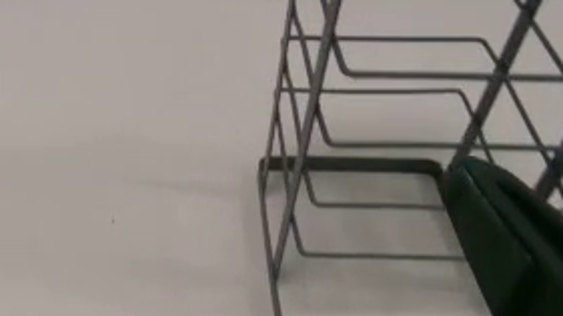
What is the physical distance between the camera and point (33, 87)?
0.481 meters

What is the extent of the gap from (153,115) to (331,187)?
14.0 cm

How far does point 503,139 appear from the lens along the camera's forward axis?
495mm

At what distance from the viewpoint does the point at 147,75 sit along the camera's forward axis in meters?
0.510

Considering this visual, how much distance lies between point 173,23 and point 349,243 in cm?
29.1

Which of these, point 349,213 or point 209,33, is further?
point 209,33

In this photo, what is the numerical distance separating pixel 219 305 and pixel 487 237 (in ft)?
0.786

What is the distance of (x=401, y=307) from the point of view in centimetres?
35.5

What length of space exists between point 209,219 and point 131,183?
0.191 ft

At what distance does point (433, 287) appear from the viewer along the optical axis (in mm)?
369

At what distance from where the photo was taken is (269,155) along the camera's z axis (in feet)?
1.403

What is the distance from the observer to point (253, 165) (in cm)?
43.8

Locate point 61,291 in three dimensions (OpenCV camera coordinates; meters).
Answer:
(-0.118, 0.071, 0.331)

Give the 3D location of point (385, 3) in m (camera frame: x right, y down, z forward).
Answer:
(0.092, -0.142, 0.654)

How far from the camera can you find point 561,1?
691 millimetres

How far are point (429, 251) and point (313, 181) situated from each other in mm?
82

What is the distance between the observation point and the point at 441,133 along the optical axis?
1.615 ft

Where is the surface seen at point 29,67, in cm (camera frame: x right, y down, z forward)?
(-20.1, -7.4, 50.3)

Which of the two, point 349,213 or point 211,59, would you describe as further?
point 211,59

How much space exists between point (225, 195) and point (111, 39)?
0.217 metres
